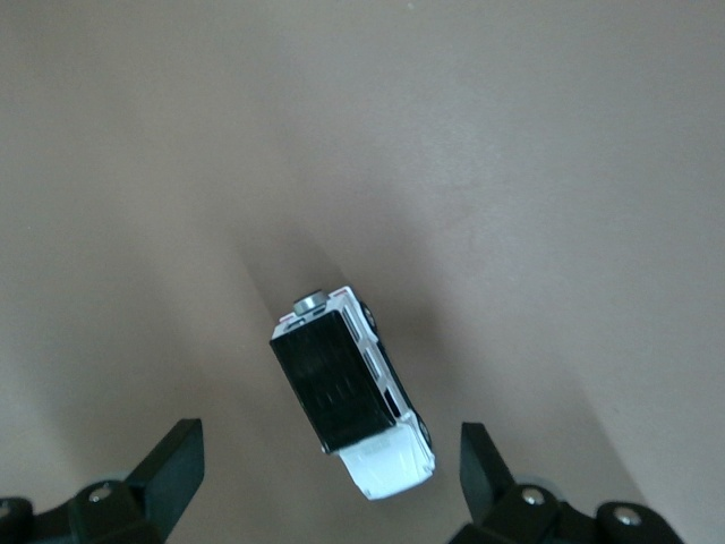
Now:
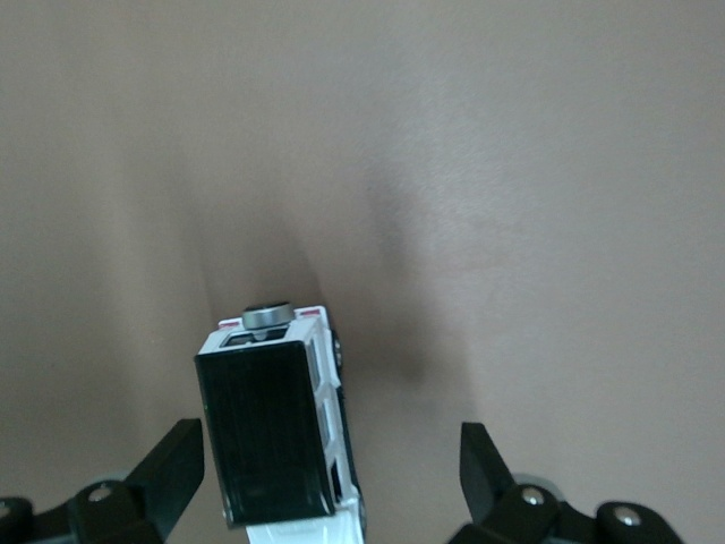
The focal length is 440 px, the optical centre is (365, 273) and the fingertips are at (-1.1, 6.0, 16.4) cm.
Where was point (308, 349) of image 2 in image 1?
[343, 314]
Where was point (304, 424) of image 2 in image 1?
[355, 365]
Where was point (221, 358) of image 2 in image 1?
[287, 338]
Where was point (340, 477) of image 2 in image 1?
[394, 400]
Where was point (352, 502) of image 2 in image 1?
[409, 416]
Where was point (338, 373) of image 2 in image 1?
[373, 331]
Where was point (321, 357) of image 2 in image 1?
[355, 320]
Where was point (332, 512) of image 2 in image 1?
[394, 424]
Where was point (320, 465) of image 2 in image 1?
[375, 392]
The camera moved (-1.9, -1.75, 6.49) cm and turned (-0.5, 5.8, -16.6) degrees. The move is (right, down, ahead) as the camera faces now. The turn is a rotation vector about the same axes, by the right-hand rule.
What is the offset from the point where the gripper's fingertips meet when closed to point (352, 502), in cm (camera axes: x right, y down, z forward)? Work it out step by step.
Match in image 1: (409, 416)
Lens distortion: small
Without the rotation = (409, 416) rotated by (0.5, -5.8, 16.6) degrees = (323, 412)
Parallax in y = 412 - 502 = -90 px
Pixels from centre = 412 - 273 = 139 px
Depth = (focal length * move down - pixels from centre * move ahead) / parallax = (440 * (-1.75) - 139 * 6.49) / (-90) = (-770 - 902.11) / (-90) = -1672.11 / (-90) = 18.6 cm
Right of the camera = (x - centre x) * depth / focal length = (352 - 365) * 18.6 / 440 = -0.5 cm
Down from the camera = (y - centre y) * depth / focal length = (502 - 273) * 18.6 / 440 = 9.7 cm
From the fingertips = (right, down, depth) - fingertips = (-0.5, 9.7, 18.6) - (-1.1, 6.0, 16.4) = (0.6, 3.7, 2.2) cm
Would the fingertips close on that exact spot? no
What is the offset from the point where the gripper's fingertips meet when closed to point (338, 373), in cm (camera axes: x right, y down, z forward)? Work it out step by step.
Match in image 1: (373, 331)
Lens distortion: small
Without the rotation = (373, 331) rotated by (0.5, -5.8, 16.6) degrees = (313, 321)
Parallax in y = 321 - 373 = -52 px
Pixels from centre = 321 - 273 = 48 px
Depth = (focal length * move down - pixels from centre * move ahead) / parallax = (440 * (-1.75) - 48 * 6.49) / (-52) = (-770 - 311.52) / (-52) = -1081.52 / (-52) = 20.8 cm
Right of the camera = (x - centre x) * depth / focal length = (338 - 365) * 20.8 / 440 = -1.3 cm
Down from the camera = (y - centre y) * depth / focal length = (373 - 273) * 20.8 / 440 = 4.7 cm
From the fingertips = (right, down, depth) - fingertips = (-1.3, 4.7, 20.8) - (-1.1, 6.0, 16.4) = (-0.2, -1.3, 4.4) cm
Would the fingertips close on that exact spot? no
